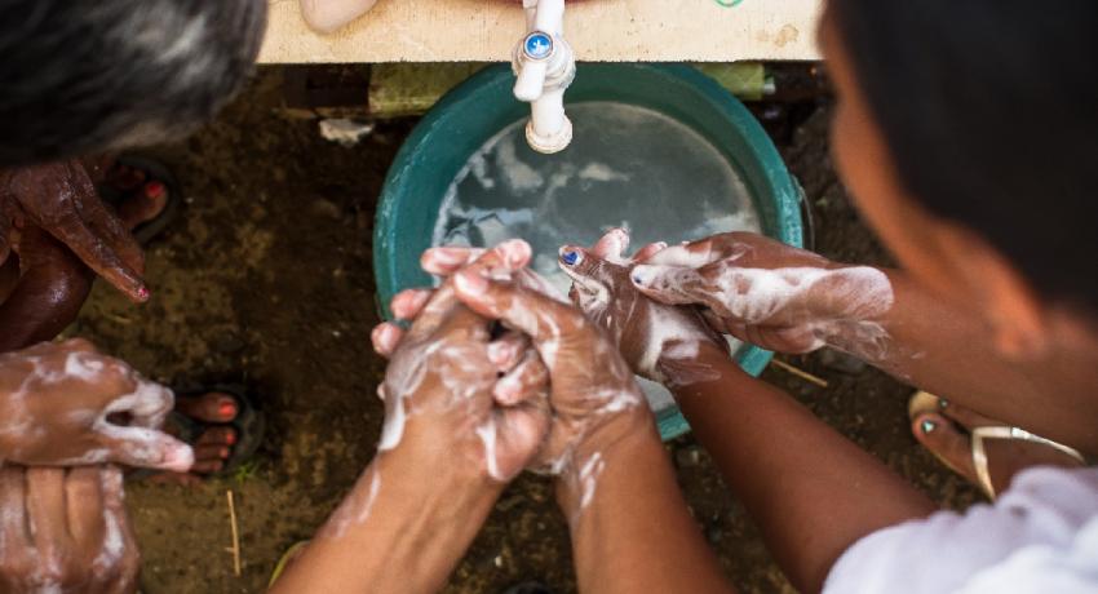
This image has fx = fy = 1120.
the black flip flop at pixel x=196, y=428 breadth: 9 centimeters
